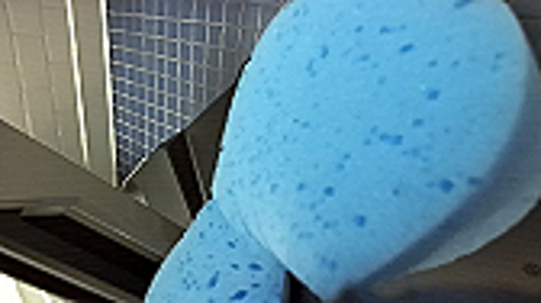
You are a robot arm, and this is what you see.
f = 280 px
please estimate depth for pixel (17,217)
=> Its depth is about 202 mm.
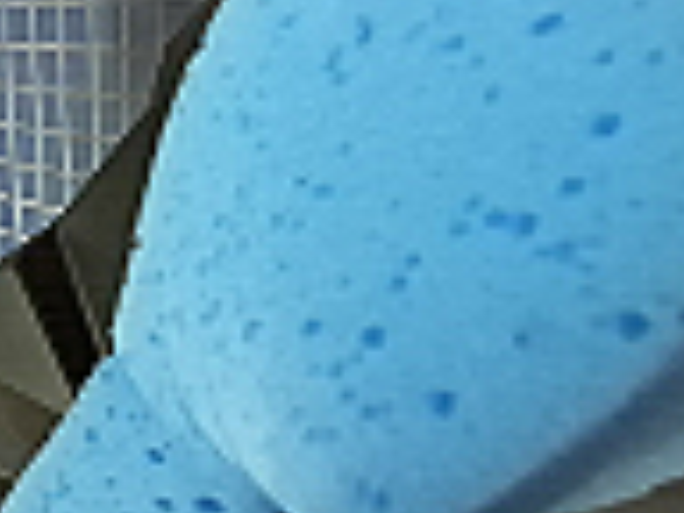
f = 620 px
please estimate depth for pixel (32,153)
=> Its depth is about 793 mm.
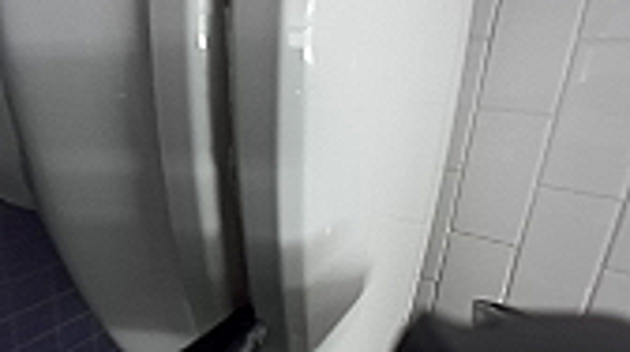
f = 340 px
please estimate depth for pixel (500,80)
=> Its depth is about 410 mm.
